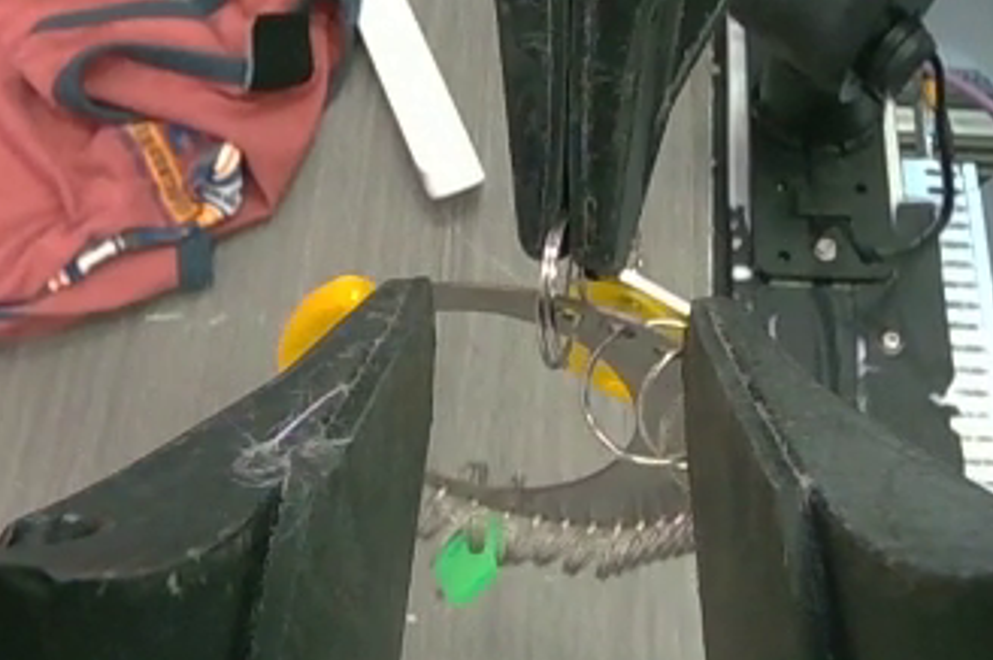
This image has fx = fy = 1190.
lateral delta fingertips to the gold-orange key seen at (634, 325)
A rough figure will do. right: 0.01 metres
